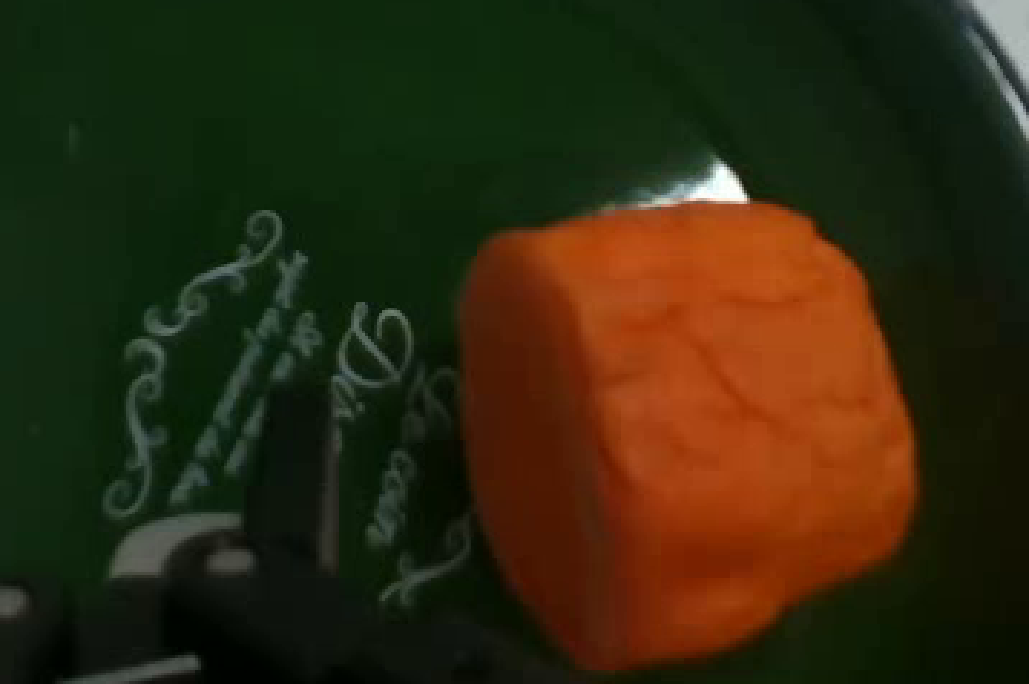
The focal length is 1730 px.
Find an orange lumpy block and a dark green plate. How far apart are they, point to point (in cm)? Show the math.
Orange lumpy block: at (691, 421), depth ≈ 21.9 cm
Dark green plate: at (61, 150), depth ≈ 28.1 cm
Difference across the image ≈ 9.8 cm
Depth difference = 28.1 - 21.9 = 6.2 cm
Distance = sqrt(difference across the image^2 + depth difference^2) = sqrt(9.8^2 + 6.2^2) = 11.6 cm
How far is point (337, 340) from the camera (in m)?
0.275
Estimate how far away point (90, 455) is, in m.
0.264
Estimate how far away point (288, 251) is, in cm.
28.0
